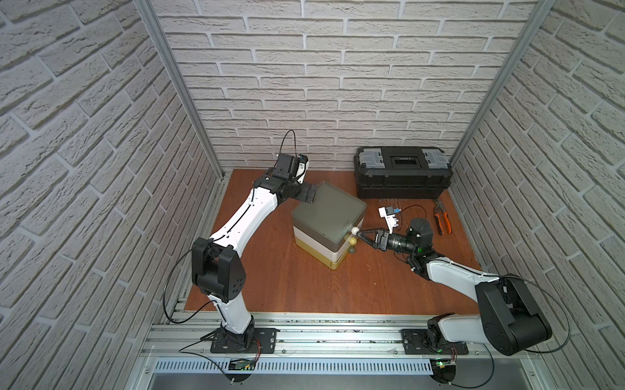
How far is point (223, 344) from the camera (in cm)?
74.7
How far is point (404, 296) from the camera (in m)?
0.856
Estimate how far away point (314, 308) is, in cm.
82.4
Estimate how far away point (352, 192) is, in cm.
115.3
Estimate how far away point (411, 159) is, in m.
1.052
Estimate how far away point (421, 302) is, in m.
0.840
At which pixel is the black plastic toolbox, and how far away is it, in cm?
(419, 161), 104.3 cm
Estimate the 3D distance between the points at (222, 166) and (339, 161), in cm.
61.6
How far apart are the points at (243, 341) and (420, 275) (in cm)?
53.3
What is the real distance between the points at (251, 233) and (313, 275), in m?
0.440
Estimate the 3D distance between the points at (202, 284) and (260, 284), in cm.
41.2
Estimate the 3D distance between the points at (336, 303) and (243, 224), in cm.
50.3
